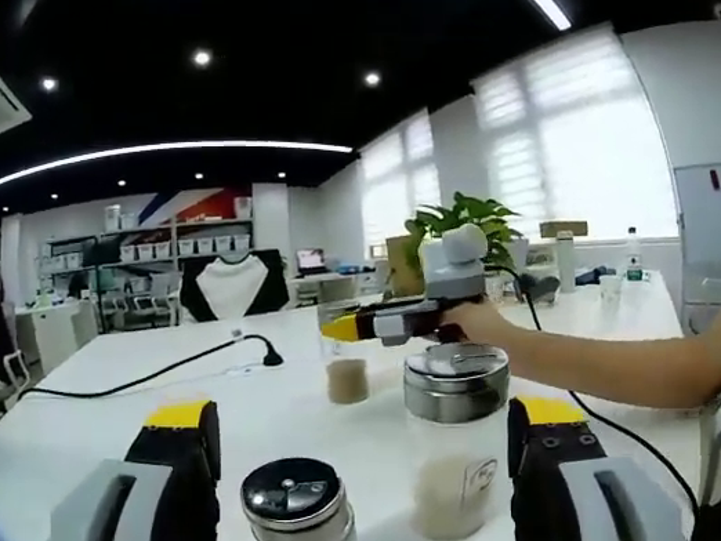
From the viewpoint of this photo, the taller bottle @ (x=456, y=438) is 111 mm away.
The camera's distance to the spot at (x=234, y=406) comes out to 323 mm.
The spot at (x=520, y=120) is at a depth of 2073 mm.
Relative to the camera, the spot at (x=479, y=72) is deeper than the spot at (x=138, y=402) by 1968 mm.
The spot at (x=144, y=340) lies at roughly 666 mm from the camera.
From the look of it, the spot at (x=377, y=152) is 3995 mm from the camera.
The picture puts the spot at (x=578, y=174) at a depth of 1728 mm.
